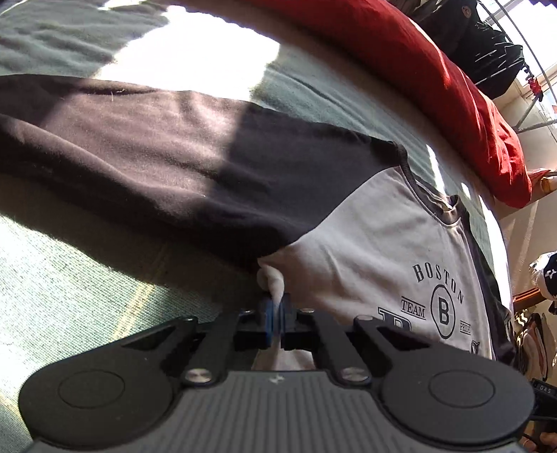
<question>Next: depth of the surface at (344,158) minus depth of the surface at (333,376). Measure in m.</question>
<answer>0.204</answer>
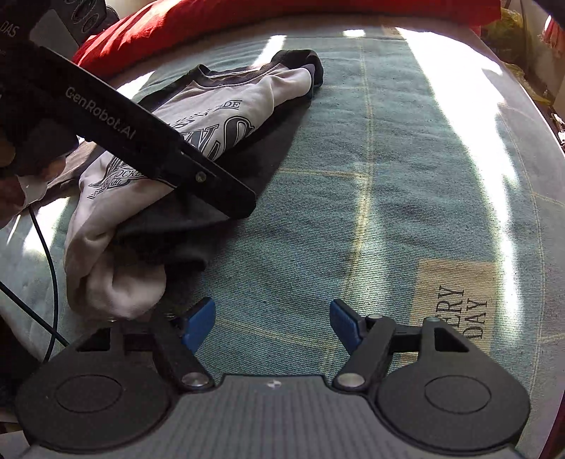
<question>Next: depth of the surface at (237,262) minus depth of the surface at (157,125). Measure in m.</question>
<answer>0.073</answer>
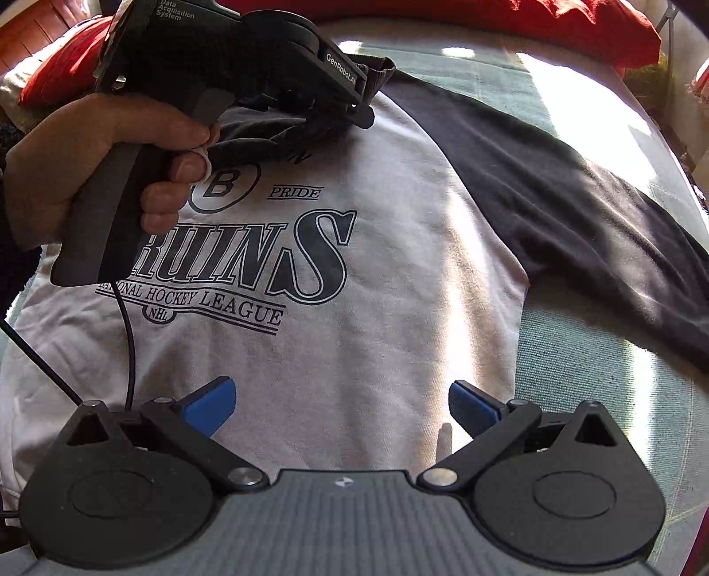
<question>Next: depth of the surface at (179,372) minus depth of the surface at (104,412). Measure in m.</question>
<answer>0.099</answer>
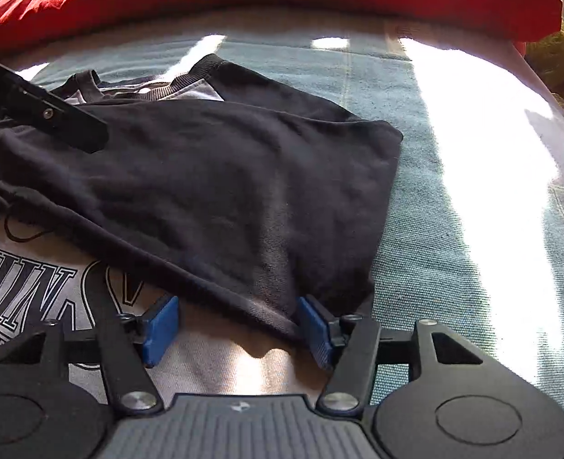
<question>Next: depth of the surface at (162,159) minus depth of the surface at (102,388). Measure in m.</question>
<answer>0.079</answer>
